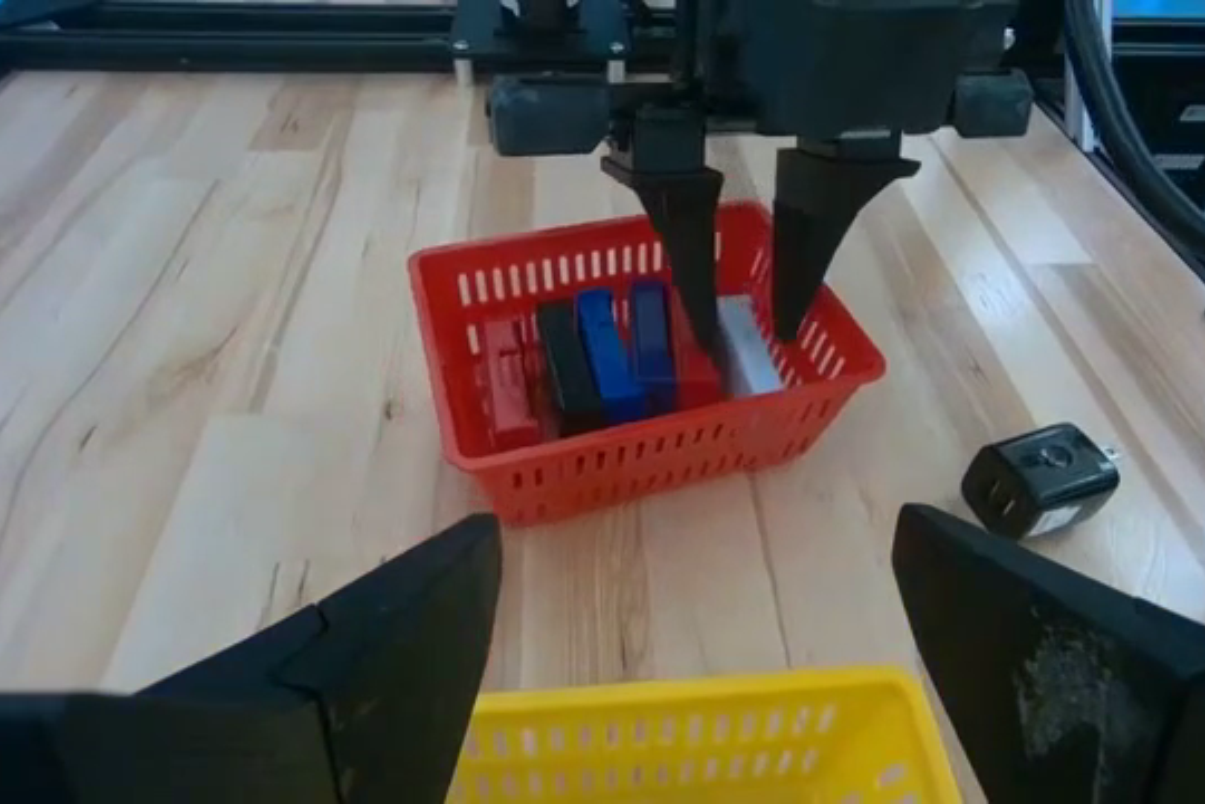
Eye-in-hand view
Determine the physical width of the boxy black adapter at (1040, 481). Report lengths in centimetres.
Close to 3.5cm.
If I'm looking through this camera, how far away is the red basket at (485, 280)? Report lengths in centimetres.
29.4cm from the camera.
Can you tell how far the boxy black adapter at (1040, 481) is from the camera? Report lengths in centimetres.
25.4cm from the camera.
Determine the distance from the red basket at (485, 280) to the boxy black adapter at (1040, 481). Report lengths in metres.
Just about 0.222m.
